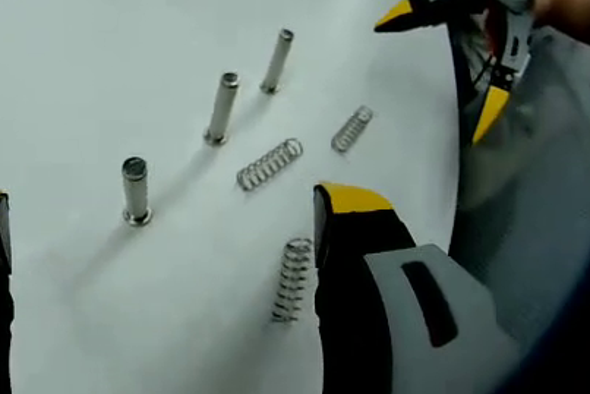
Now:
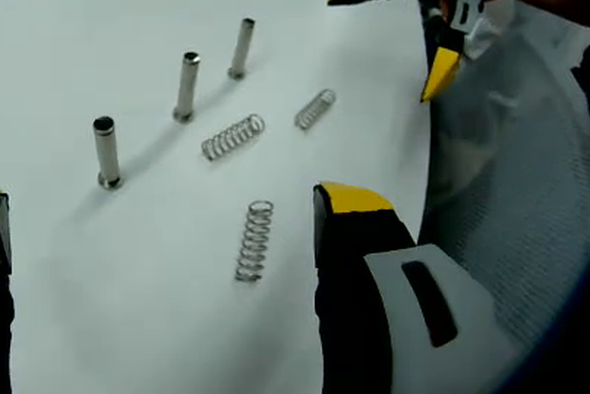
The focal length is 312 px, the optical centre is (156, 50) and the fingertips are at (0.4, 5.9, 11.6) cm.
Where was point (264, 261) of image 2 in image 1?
[300, 302]
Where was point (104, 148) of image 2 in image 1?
[133, 188]
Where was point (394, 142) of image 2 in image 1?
[433, 168]
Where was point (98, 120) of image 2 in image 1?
[128, 162]
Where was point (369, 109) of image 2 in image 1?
[406, 129]
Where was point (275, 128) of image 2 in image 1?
[312, 151]
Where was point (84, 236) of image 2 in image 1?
[109, 274]
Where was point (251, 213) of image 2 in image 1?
[289, 250]
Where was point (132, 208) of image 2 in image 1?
[162, 246]
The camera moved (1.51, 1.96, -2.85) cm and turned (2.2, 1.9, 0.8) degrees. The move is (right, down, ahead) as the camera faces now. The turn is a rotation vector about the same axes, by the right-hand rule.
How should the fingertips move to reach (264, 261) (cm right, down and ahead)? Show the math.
Same point in image 1: (300, 302)
Lens distortion: too large to triangulate
Depth by eye ≈ 14.7 cm
Right of the camera ≈ 6.4 cm
Down from the camera ≈ 12.6 cm
Offset = (right, down, depth) − fingertips = (6.4, 12.6, 14.7) − (0.4, 5.9, 11.6) = (6.0, 6.7, 3.1) cm
Between the fingers? no
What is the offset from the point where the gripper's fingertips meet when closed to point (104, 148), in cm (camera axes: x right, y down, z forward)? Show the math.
Same point in image 1: (133, 188)
Lens distortion: too large to triangulate
Depth by eye ≈ 16.4 cm
Right of the camera ≈ -2.9 cm
Down from the camera ≈ 5.4 cm
Offset = (right, down, depth) − fingertips = (-2.9, 5.4, 16.4) − (0.4, 5.9, 11.6) = (-3.3, -0.5, 4.8) cm
Between the fingers? no
